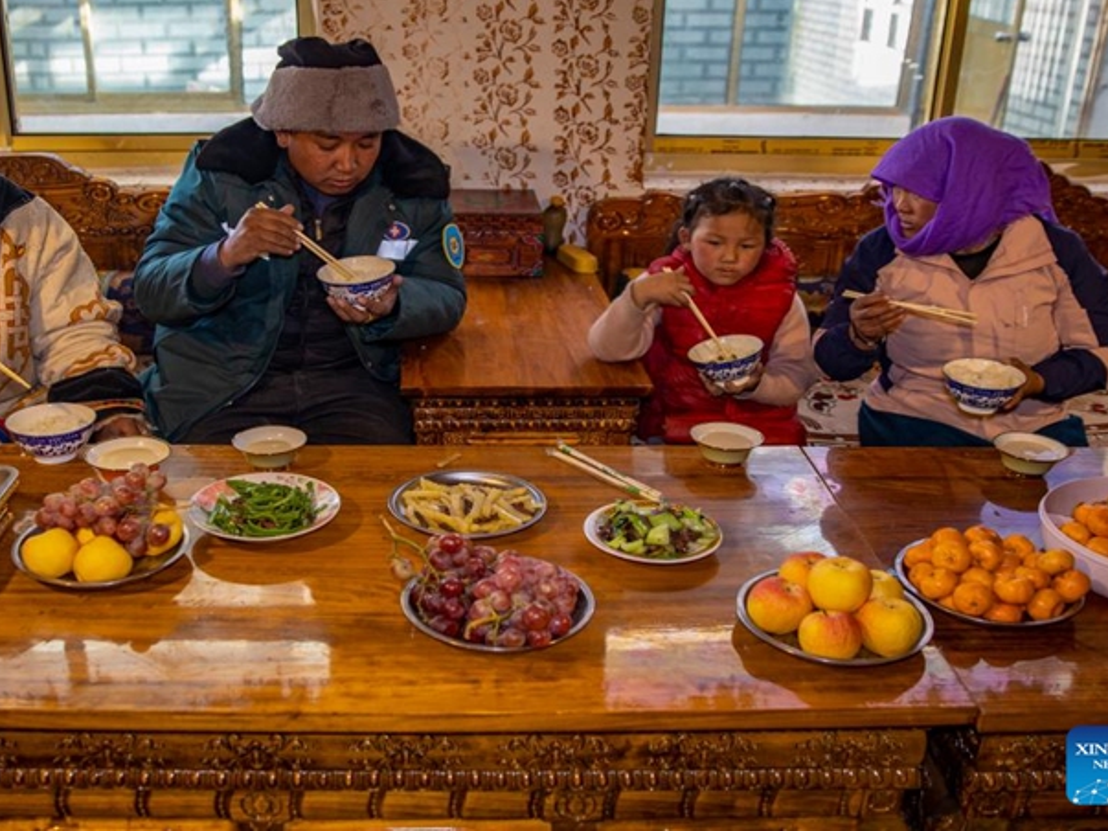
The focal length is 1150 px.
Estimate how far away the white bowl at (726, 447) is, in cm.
205.7
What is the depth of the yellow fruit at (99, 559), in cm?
163.9
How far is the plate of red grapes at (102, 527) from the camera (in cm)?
168.3
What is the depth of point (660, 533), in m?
1.77
